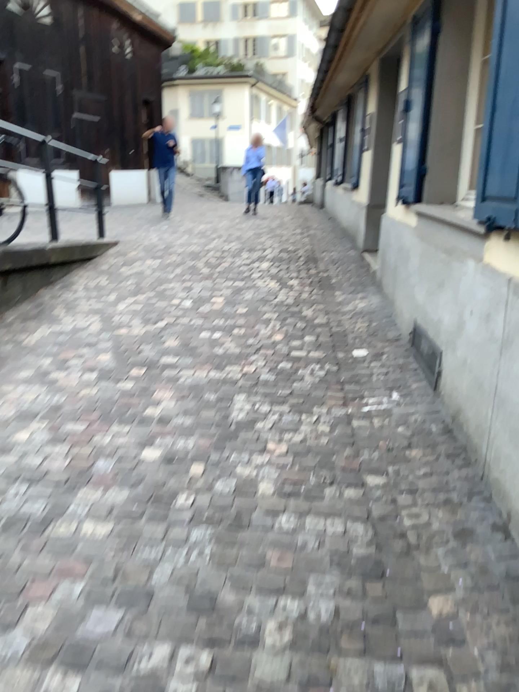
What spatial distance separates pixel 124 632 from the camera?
5.37 feet

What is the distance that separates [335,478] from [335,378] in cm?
102

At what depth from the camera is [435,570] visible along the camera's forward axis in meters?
1.89

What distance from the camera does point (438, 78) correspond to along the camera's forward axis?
3.48 meters

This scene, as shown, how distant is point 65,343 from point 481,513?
2.74 metres

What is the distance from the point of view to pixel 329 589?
1.82 m

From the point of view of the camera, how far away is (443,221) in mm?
3207

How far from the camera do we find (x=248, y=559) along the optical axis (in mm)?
1929

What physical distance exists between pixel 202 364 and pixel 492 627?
2.19 m

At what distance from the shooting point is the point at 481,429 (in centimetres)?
240

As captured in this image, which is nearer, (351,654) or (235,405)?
(351,654)

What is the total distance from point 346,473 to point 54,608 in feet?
4.06

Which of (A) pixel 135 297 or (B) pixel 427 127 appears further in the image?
(A) pixel 135 297

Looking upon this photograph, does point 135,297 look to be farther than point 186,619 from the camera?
Yes

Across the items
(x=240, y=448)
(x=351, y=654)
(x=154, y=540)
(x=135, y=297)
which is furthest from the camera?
(x=135, y=297)

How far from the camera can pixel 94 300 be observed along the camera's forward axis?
4703mm

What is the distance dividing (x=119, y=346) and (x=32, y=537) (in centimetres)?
185

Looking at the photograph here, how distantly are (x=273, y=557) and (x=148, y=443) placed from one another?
92 cm

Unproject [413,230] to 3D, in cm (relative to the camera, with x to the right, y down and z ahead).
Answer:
(101, -70, 371)

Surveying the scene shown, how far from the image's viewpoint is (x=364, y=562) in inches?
76.1

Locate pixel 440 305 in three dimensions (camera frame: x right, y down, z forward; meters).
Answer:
(0.95, -0.17, 2.97)

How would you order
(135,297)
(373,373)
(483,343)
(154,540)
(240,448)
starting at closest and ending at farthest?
1. (154,540)
2. (483,343)
3. (240,448)
4. (373,373)
5. (135,297)

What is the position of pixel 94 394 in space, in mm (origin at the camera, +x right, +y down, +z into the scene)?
(-882, 303, 3080)
